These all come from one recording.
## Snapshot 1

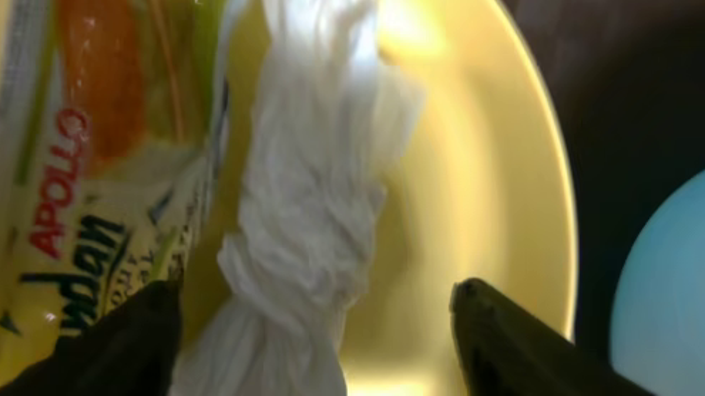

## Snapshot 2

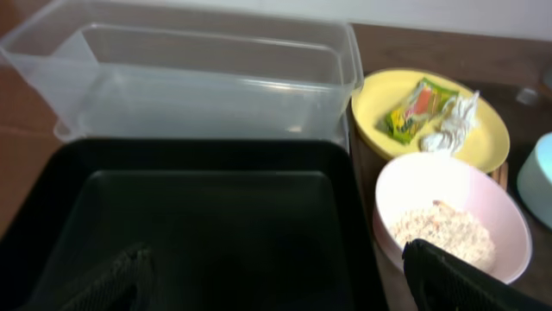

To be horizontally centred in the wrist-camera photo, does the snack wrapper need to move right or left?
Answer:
left
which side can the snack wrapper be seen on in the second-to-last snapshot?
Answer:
left
